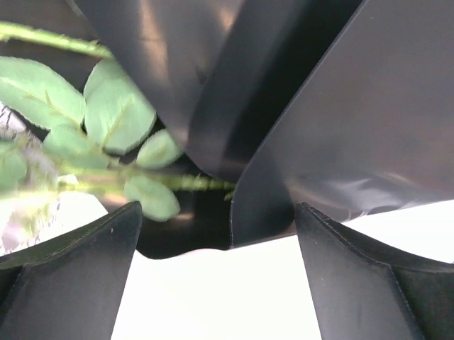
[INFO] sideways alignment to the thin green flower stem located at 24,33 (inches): left 3.2
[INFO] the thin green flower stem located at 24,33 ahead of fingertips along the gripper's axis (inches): 1.7
